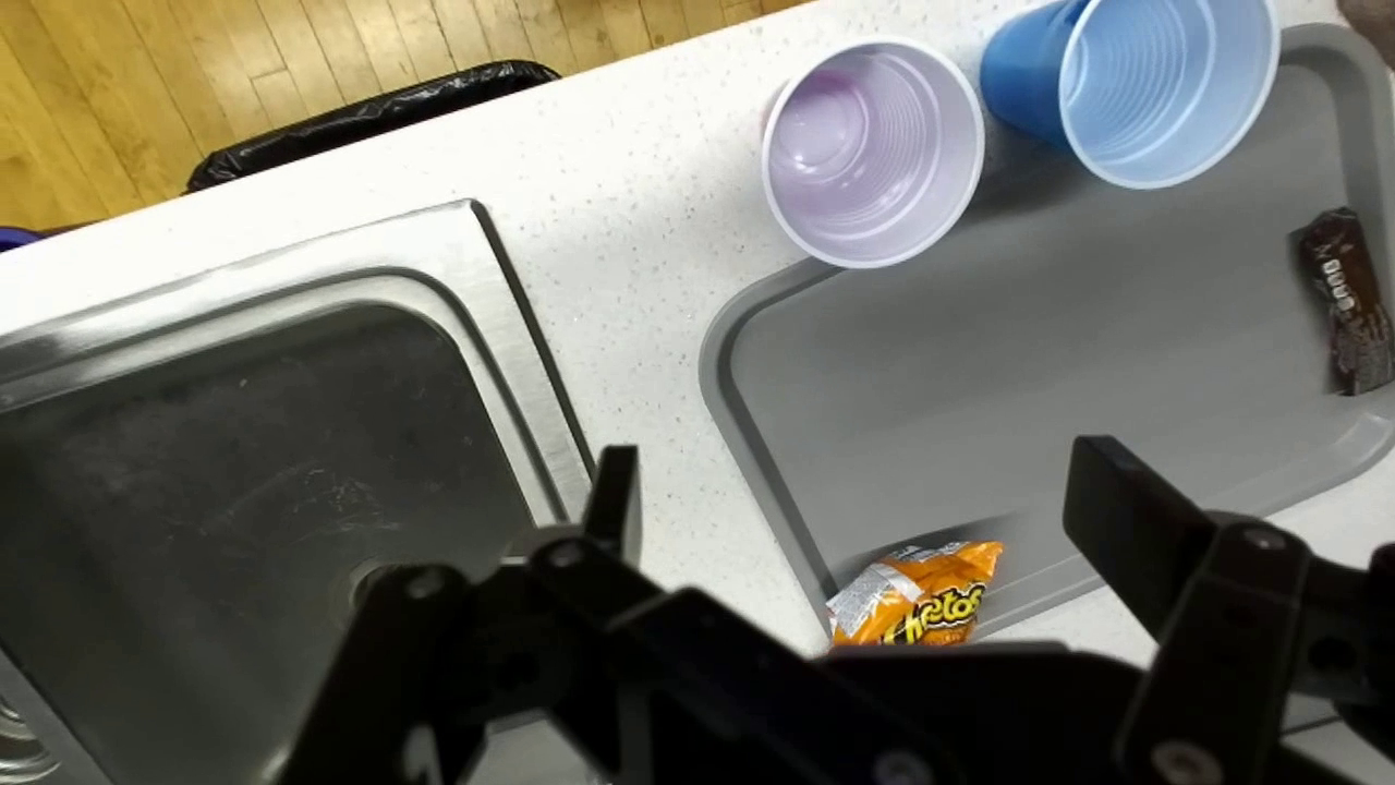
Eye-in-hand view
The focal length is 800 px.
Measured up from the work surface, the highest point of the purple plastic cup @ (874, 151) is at 118mm.
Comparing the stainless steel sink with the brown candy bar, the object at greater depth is the stainless steel sink.
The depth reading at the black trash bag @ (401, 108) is 757mm.
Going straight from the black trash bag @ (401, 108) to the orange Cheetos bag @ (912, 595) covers 630mm.
